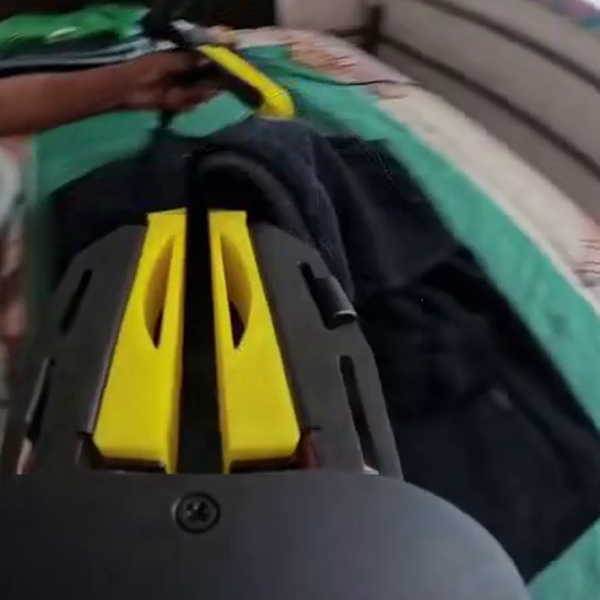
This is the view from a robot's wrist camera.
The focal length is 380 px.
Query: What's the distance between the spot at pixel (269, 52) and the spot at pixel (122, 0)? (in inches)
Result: 23.7 inches
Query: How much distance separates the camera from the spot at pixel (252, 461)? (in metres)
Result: 0.067 metres
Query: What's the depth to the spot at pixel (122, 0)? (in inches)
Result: 38.3 inches
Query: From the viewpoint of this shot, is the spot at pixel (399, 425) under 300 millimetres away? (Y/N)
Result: N
